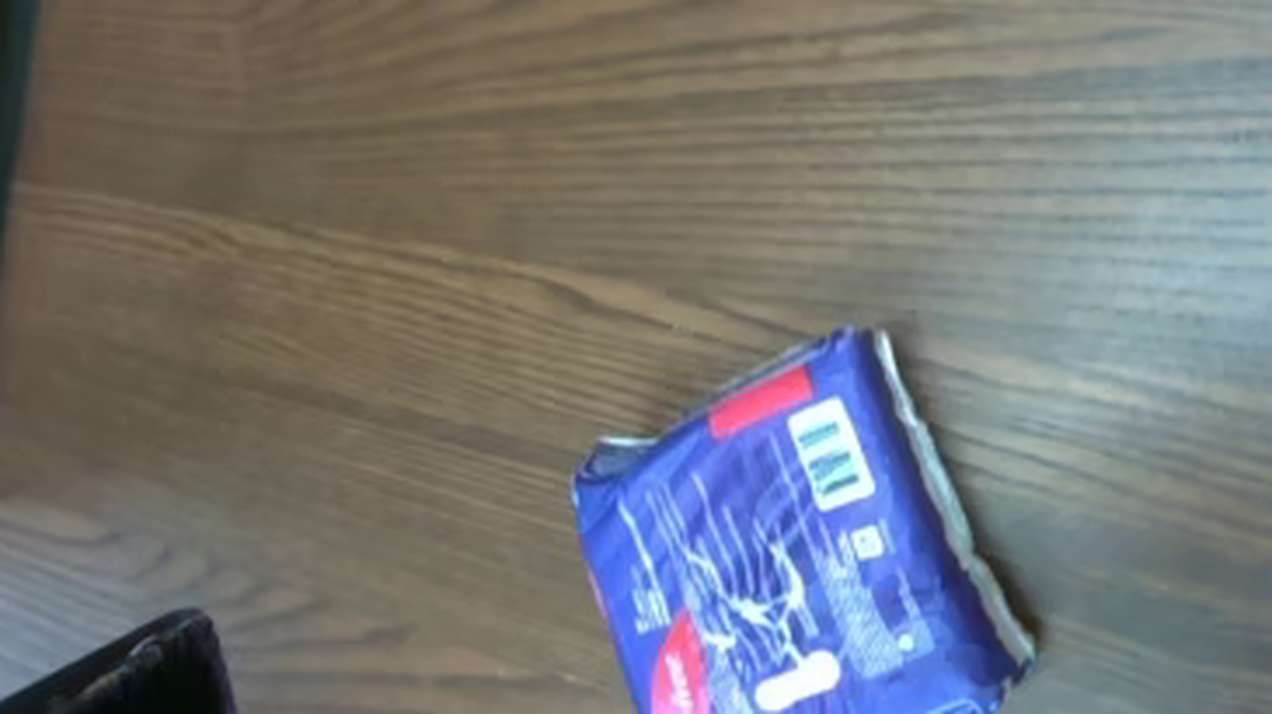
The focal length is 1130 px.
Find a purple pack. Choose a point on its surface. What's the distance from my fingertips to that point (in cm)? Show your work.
Where the fingertips would meet: at (764, 677), depth ≈ 9.5 cm
Purple pack: at (820, 635), depth ≈ 35.8 cm
Forward = object depth − fingertip depth = 35.8 − 9.5 = 26.3 cm
Right of the fingertips ≈ 1.7 cm
Down from the fingertips ≈ 8.3 cm
Distance = √(forward² + right² + down²) = √(26.3² + 1.7² + 8.3²) = 27.6 cm
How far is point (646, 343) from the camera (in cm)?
45.7
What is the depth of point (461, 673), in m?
0.475
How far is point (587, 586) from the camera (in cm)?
45.7
